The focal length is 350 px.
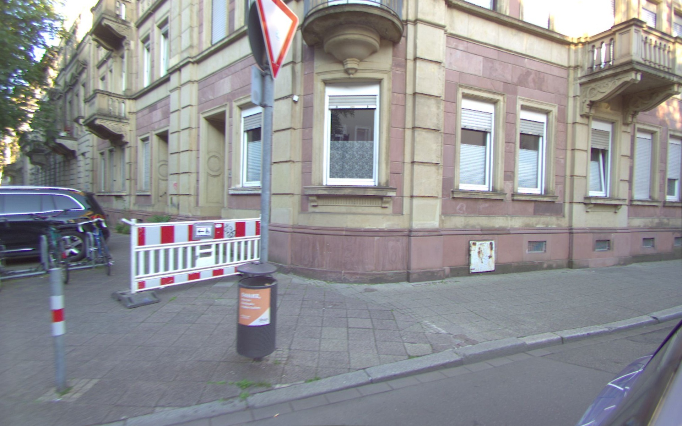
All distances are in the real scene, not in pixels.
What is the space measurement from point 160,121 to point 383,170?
890 centimetres

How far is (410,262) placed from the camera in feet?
21.0

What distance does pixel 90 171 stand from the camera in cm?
1813

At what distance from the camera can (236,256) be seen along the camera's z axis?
8.09 m

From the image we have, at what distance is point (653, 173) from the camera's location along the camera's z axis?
10029mm

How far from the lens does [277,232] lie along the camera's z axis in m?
6.88

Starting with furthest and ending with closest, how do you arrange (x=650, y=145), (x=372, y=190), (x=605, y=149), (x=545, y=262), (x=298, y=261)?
(x=650, y=145), (x=605, y=149), (x=545, y=262), (x=298, y=261), (x=372, y=190)

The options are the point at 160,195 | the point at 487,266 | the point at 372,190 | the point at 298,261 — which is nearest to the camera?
the point at 372,190

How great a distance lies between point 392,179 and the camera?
6.42m

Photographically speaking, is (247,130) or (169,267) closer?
(169,267)

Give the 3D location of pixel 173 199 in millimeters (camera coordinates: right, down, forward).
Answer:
(-4900, -273, 10613)

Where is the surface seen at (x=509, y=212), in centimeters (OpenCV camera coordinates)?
(371, 8, 756)

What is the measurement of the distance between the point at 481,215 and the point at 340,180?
2.96m

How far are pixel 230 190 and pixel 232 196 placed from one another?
0.15 m

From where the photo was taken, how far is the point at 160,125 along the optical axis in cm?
1177

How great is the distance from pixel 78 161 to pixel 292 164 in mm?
19374

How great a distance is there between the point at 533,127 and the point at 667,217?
5.69m

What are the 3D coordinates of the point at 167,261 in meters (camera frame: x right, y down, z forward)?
(-3.62, 1.08, 7.56)

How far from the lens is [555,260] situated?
26.1 ft

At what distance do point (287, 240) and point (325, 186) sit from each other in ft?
4.18

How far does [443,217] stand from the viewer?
22.3 feet

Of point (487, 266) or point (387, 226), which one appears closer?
point (387, 226)
